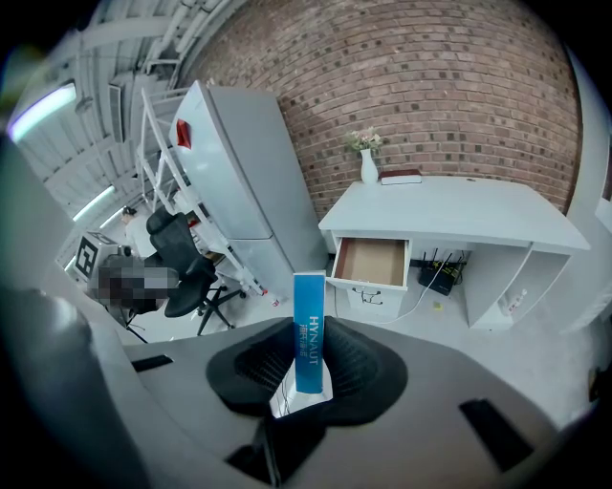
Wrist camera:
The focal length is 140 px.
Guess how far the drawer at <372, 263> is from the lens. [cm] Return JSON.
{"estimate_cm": 67.0}
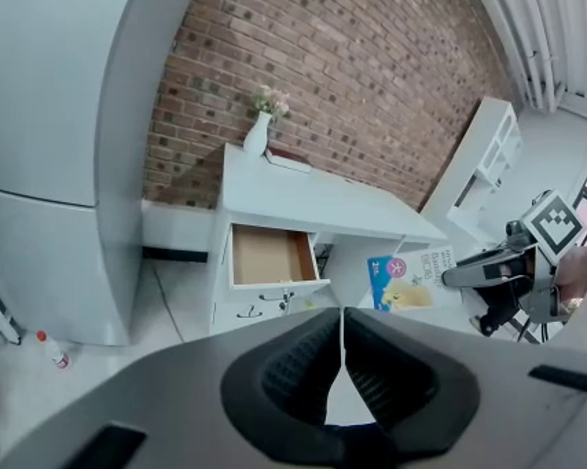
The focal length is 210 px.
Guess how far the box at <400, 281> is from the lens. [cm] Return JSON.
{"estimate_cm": 28.2}
